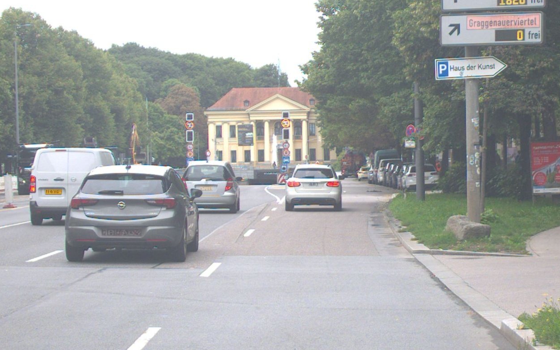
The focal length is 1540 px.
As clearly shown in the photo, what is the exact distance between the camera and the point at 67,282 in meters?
19.8

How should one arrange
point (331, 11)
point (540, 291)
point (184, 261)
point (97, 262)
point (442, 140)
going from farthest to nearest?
point (331, 11) > point (442, 140) > point (97, 262) > point (184, 261) > point (540, 291)

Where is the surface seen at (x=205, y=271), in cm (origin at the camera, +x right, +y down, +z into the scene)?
(-107, 138, 2207)

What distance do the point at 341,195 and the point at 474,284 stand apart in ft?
91.3

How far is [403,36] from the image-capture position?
139 feet

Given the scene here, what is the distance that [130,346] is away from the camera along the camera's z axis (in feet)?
42.4

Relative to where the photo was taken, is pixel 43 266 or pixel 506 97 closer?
pixel 43 266

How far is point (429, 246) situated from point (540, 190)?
1649 cm

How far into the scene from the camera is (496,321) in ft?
48.9

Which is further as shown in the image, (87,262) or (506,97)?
(506,97)

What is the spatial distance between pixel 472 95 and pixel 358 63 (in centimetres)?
1729

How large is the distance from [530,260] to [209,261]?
505 centimetres

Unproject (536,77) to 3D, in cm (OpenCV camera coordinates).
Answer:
(498, -187, 2976)

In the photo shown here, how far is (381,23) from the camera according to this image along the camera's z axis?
143 feet

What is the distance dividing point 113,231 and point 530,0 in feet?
26.9

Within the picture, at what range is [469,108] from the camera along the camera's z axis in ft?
116

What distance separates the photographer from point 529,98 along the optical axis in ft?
112

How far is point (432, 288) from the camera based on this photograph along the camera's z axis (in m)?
19.0

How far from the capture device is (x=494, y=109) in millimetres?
33781

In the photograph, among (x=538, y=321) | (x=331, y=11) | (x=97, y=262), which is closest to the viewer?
(x=538, y=321)

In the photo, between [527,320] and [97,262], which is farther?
[97,262]

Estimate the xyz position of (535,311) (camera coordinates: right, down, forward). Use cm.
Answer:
(261, 138, 1568)

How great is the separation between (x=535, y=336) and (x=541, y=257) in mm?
11469
